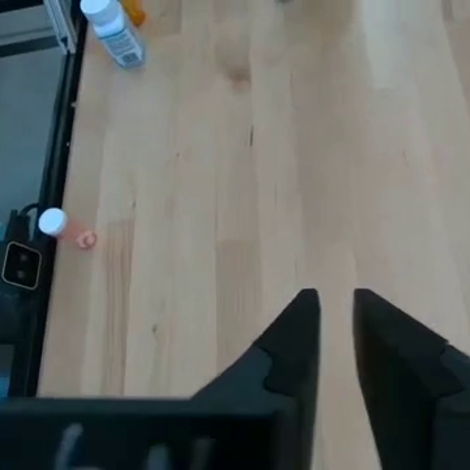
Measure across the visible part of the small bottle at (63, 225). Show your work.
Real size ≈ 6.4 cm
Edge pixels: (41, 216), (95, 239)
Size in pixels = sqrt((95 - 41)^2 + (239 - 216)^2) = 59 px
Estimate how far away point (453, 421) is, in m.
0.06
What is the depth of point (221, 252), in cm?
44.0
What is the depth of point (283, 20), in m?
0.54
